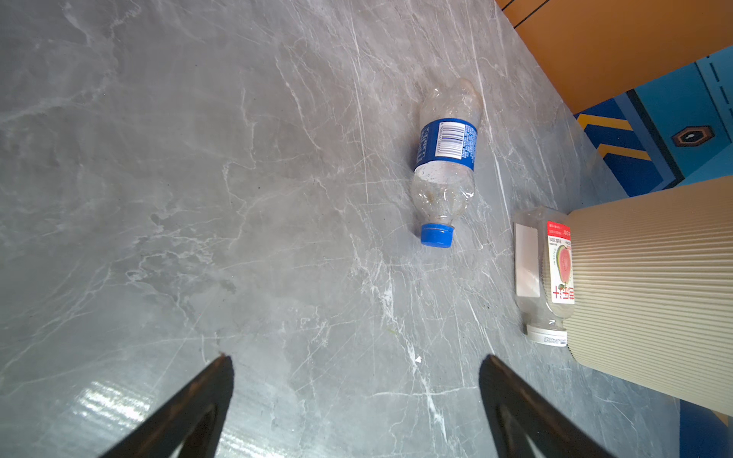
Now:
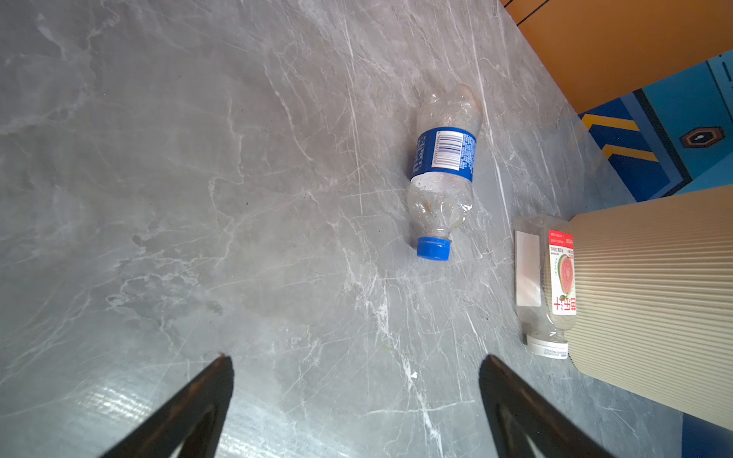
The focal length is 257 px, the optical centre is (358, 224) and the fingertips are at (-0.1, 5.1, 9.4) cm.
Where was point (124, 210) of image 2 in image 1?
[143, 190]
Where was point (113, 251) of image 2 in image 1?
[133, 228]
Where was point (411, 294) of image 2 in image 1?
[415, 280]
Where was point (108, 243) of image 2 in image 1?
[128, 221]
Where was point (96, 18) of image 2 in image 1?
[119, 9]
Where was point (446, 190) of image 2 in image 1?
[449, 177]
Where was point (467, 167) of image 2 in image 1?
[469, 156]
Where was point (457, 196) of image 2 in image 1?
[459, 184]
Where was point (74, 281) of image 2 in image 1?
[96, 255]
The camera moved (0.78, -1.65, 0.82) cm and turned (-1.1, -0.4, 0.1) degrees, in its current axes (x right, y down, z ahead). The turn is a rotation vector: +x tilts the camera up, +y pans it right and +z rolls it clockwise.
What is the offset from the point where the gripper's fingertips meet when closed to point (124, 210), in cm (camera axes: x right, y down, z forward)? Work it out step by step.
Same point in image 1: (143, 190)
Lens distortion: small
Without the rotation = (143, 190) rotated by (1.1, 0.4, -0.1) degrees = (145, 186)
Disparity in y = 186 - 210 = -24 px
Pixels from centre = 186 - 224 = -38 px
Depth = (focal length · move down - pixels from centre · move ahead) / disparity = (257 · (-1.65) - (-38) · 0.82) / (-24) = (-424.05 - (-31.16)) / (-24) = -392.89 / (-24) = 16.4 cm
Right of the camera = (x - centre x) · depth / focal length = (124 - 358) · 16.4 / 257 = -14.9 cm
Down from the camera = (y - centre y) · depth / focal length = (210 - 224) · 16.4 / 257 = -0.9 cm
Offset = (right, down, depth) - fingertips = (-14.9, -0.9, 16.4) - (-0.1, 5.1, 9.4) = (-14.8, -6.0, 7.0) cm
Would closing now pinch that exact spot? no
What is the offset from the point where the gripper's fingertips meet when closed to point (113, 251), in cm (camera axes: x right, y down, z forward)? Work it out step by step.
Same point in image 1: (133, 228)
Lens distortion: small, but non-square pixels can throw off triangulation
Estimated depth ≈ 16.5 cm
Right of the camera = (x - centre x) · depth / focal length = (113 - 358) · 16.5 / 257 = -15.7 cm
Down from the camera = (y - centre y) · depth / focal length = (251 - 224) · 16.5 / 257 = 1.7 cm
Offset = (right, down, depth) - fingertips = (-15.7, 1.7, 16.5) - (-0.1, 5.1, 9.4) = (-15.6, -3.4, 7.1) cm
Would closing now pinch that exact spot? no
